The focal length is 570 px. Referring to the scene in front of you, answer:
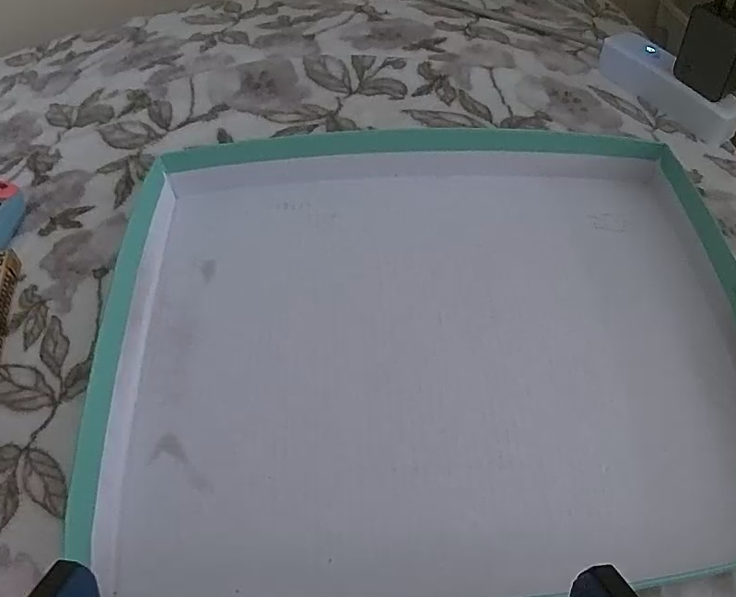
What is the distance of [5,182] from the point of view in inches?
12.47

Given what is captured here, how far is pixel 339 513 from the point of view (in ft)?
0.661

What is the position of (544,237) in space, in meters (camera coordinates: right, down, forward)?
(0.092, -0.034, 0.287)

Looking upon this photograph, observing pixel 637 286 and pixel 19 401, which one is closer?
pixel 19 401

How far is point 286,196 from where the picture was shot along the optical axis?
310 millimetres

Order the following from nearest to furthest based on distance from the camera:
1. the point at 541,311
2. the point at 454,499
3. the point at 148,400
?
the point at 454,499
the point at 148,400
the point at 541,311

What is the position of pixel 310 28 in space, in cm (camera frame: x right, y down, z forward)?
(-4.5, -23.7, 45.2)

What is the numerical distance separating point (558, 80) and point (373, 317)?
0.266 metres

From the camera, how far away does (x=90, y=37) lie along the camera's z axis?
50.0 centimetres

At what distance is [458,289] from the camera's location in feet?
0.873

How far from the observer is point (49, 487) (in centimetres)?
21.0

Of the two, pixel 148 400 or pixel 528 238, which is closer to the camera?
pixel 148 400

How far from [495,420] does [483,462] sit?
1.9 centimetres

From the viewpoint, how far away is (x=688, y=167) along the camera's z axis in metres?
0.336

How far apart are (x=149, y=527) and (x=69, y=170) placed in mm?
263

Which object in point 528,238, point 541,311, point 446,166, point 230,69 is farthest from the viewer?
point 230,69

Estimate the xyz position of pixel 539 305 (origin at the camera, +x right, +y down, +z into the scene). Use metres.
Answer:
(0.081, 0.002, 0.260)

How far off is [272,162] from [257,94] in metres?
0.109

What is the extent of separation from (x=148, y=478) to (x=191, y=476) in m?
0.019

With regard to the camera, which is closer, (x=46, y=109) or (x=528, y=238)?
(x=528, y=238)

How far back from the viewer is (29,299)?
0.916 feet

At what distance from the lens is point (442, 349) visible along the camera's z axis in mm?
246

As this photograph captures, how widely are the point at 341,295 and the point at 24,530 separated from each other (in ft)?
0.593
